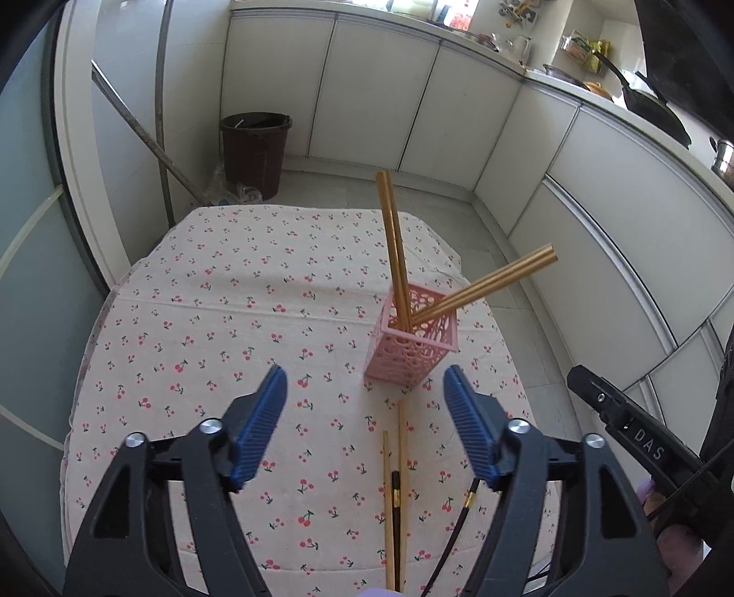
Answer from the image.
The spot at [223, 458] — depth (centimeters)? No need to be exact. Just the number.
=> 6
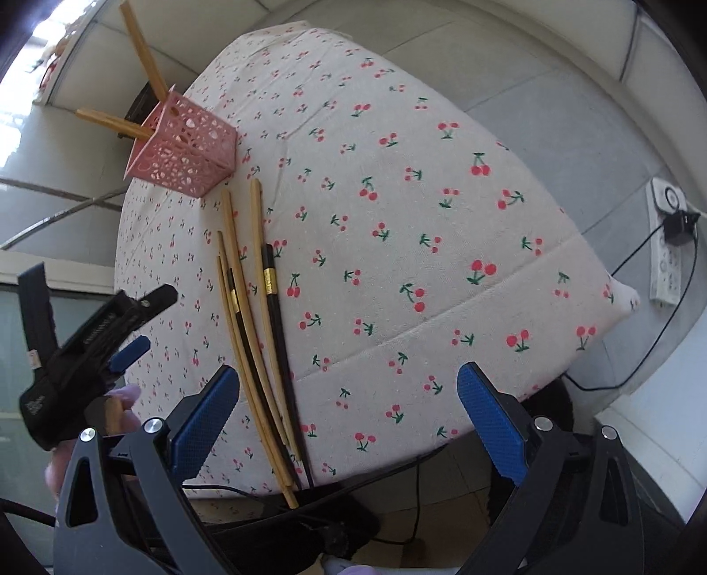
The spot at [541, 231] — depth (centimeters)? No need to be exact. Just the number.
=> 12
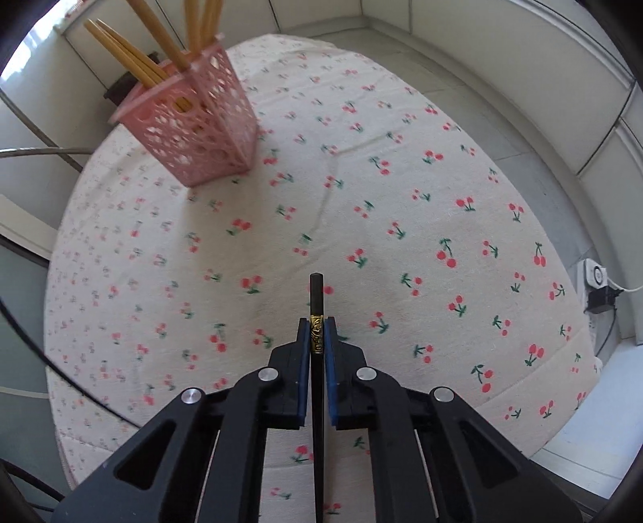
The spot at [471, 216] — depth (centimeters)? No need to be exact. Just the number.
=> 14
